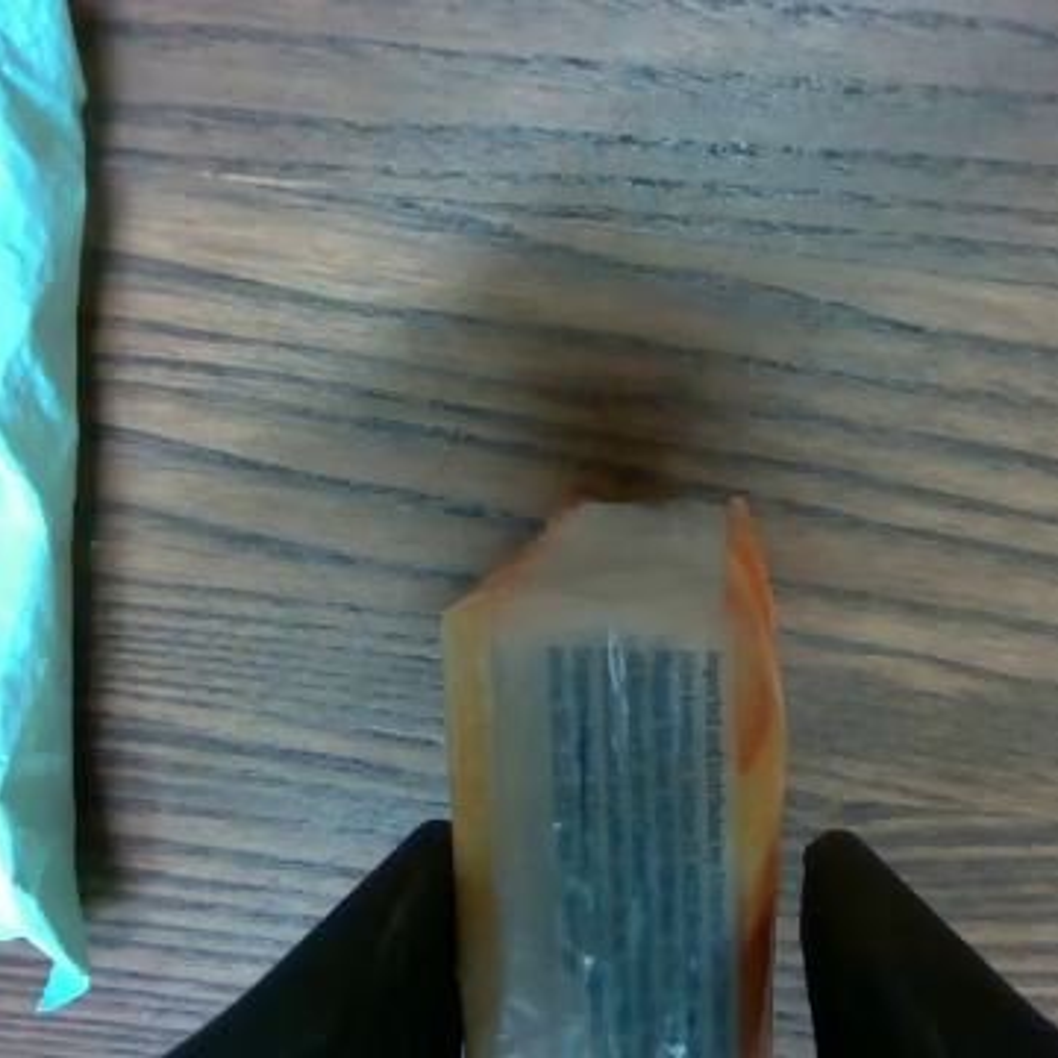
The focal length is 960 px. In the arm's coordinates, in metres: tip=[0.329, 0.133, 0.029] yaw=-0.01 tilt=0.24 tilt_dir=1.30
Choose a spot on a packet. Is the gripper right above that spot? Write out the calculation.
Packet: at (612, 674)
Where the gripper would land: (645, 874)
Gap right in the image ≈ -0.003 m
Gap up in the image ≈ 0.027 m
Image right, in the arm's axes = (cos(yaw), sin(yaw)) = (cos(-0.01), sin(-0.01)) = (1.000, -0.010)
Image up, in the arm's axes = (-sin(yaw), cos(yaw)) = (0.010, 1.000)
Move = gap right · image right + gap up · image up = -0.003 · (1.000, -0.010) + 0.027 · (0.010, 1.000) = (-0.003, 0.027) m
New position = tip + move = (0.329, 0.133) + (-0.003, 0.027) = (0.326, 0.160) m
Distance to move = √((-0.003)² + 0.027²) = 0.027 m
Lined up (within 0.02 m)? 0.027 ≥ 0.02, so no
